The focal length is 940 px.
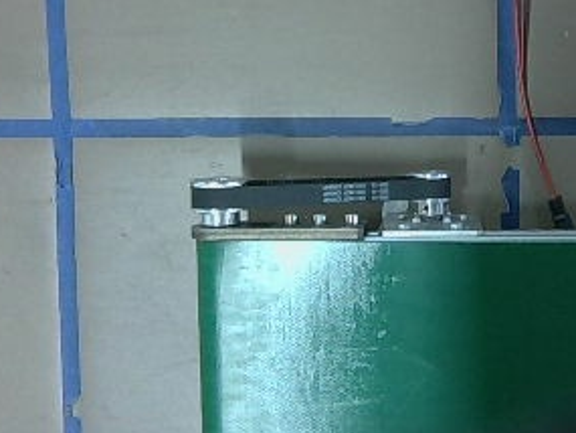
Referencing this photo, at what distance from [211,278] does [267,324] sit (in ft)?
0.113

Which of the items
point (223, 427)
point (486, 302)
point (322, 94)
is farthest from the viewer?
point (322, 94)

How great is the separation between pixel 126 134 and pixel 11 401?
0.163 meters

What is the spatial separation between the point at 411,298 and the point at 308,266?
0.050 metres

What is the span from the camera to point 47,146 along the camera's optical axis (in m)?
0.529

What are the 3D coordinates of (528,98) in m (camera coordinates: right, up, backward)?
(0.127, 0.063, -0.483)

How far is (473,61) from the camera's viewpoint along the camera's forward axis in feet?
1.594

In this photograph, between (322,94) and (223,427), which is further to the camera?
(322,94)

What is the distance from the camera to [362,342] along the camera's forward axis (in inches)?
17.50

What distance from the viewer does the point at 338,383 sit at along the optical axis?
44.9cm

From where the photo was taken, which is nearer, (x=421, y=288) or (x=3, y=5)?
(x=421, y=288)

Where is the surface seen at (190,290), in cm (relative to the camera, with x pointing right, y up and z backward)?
(-5.2, -4.0, -52.9)

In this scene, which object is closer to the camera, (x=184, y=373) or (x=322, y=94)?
(x=322, y=94)

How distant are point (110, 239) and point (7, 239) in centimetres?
5.6

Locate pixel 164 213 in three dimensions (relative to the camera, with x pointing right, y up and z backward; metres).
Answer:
(-0.066, 0.002, -0.525)

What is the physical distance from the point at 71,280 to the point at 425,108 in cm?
21.5

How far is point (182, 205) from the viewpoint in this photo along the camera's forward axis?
0.523 meters

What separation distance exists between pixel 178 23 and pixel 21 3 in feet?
0.278

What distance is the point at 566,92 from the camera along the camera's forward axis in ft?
1.577

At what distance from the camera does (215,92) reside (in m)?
0.510

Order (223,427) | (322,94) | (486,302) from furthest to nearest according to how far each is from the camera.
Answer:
(322,94)
(223,427)
(486,302)

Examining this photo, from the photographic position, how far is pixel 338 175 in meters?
0.506

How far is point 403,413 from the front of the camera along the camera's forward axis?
0.446 m
